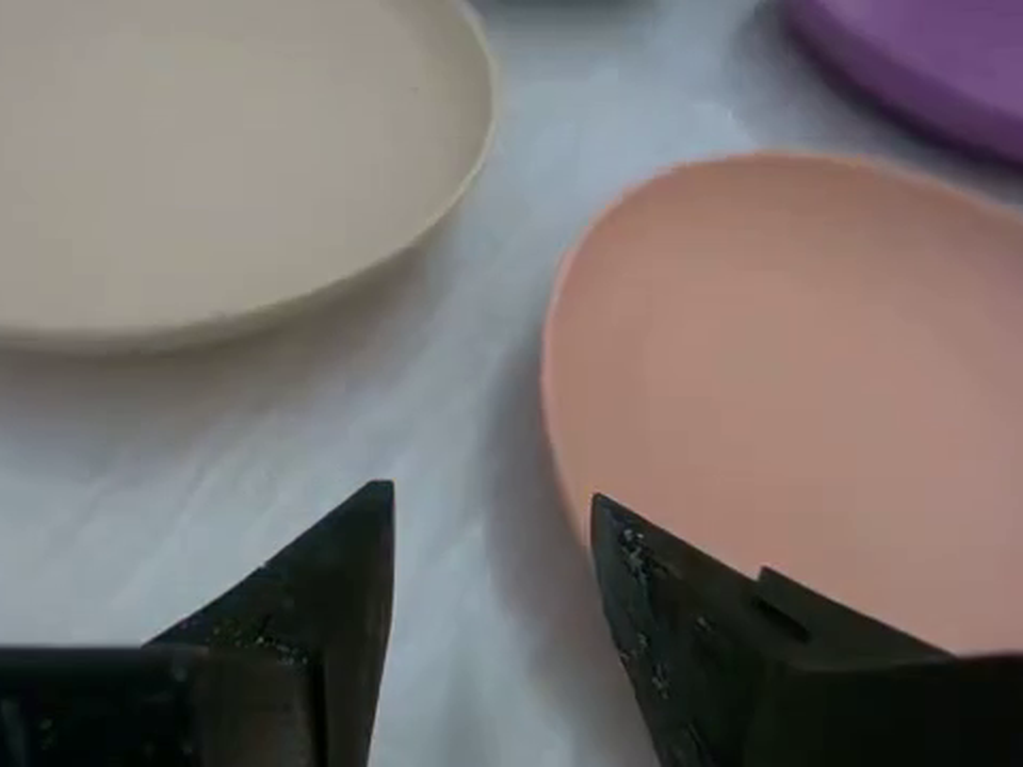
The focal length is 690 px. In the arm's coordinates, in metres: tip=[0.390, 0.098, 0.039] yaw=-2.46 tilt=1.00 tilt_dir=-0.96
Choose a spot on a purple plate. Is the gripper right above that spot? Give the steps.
Purple plate: at (979, 64)
Spot straight below the gripper: (441, 602)
Offset right in the image ≈ 0.244 m
Offset up in the image ≈ 0.244 m
Image right, in the arm's axes = (cos(yaw), sin(yaw)) = (cos(-2.46), sin(-2.46)) = (-0.777, -0.630)
Image up, in the arm's axes = (-sin(yaw), cos(yaw)) = (0.630, -0.777)
Move = offset right × image right + offset up × image up = 0.244 × (-0.777, -0.630) + 0.244 × (0.630, -0.777) = (-0.036, -0.343) m
Target = tip + move = (0.390, 0.098) + (-0.036, -0.343) = (0.354, -0.245) m
Distance to move = √((-0.036)² + (-0.343)²) = 0.345 m
Lined up (within 0.02 m)? 0.345 ≥ 0.02, so no
